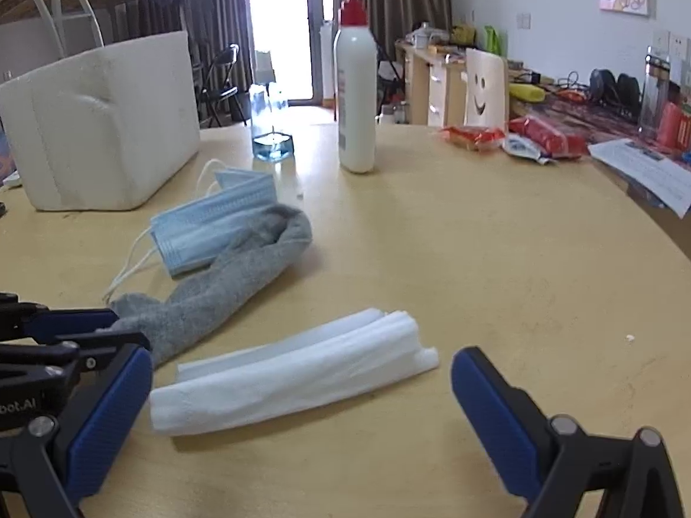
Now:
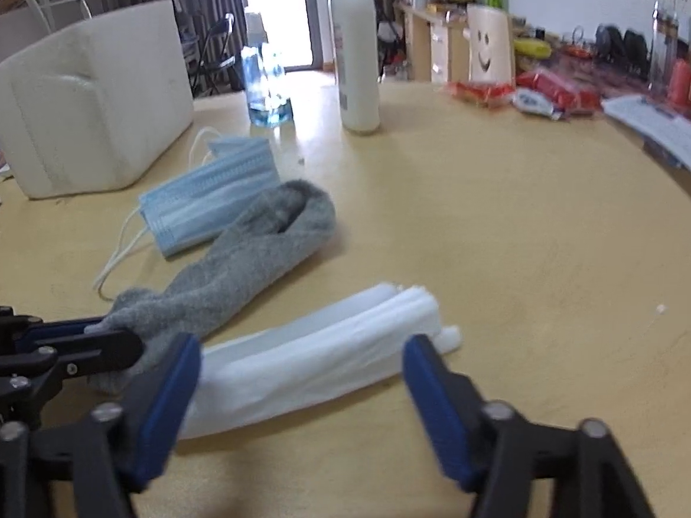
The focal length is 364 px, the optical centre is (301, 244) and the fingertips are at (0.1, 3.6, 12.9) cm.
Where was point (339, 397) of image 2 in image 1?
[327, 404]
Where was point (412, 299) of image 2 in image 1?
[395, 320]
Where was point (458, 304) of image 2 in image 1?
[437, 328]
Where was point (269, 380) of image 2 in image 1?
[267, 383]
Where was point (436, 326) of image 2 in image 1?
[415, 346]
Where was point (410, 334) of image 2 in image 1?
[395, 350]
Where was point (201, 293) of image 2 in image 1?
[196, 299]
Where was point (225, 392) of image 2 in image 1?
[227, 393]
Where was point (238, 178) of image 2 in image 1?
[243, 208]
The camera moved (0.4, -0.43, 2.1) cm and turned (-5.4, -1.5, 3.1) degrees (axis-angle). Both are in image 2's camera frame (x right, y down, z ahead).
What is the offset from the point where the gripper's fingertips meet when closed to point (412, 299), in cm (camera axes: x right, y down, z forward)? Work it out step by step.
Same point in image 1: (395, 320)
Lens distortion: small
Corrected for the turn = (395, 320) rotated by (5.4, 1.5, -3.1) degrees = (407, 280)
Parallax in y = 280 − 299 = -19 px
Pixels from centre = 280 − 244 = 36 px
Depth = (focal length × move down − pixels from centre × move ahead) ÷ parallax = (364 × (-0.43) − 36 × 2.1) ÷ (-19) = (-156.52 − 75.6) ÷ (-19) = -232.12 ÷ (-19) = 12.2 cm
Right of the camera ≈ 3.9 cm
Down from the camera ≈ 1.9 cm
Offset = (right, down, depth) − fingertips = (3.9, 1.9, 12.2) − (0.1, 3.6, 12.9) = (3.8, -1.7, -0.7) cm
Is that point where the fingertips would close? no
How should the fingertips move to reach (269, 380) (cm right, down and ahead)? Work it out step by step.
Same point in image 1: (267, 383)
Lens distortion: small
Corrected for the turn = (267, 383) rotated by (5.4, 1.5, -3.1) degrees = (284, 346)
Parallax in y = 346 − 380 = -34 px
Pixels from centre = 346 − 244 = 102 px
Depth = (focal length × move down − pixels from centre × move ahead) ÷ parallax = (364 × (-0.43) − 102 × 2.1) ÷ (-34) = (-156.52 − 214.2) ÷ (-34) = -370.72 ÷ (-34) = 10.9 cm
Right of the camera ≈ -1.0 cm
Down from the camera ≈ 4.3 cm
Offset = (right, down, depth) − fingertips = (-1.0, 4.3, 10.9) − (0.1, 3.6, 12.9) = (-1.1, 0.7, -2.0) cm
Is that point where the fingertips would close? yes
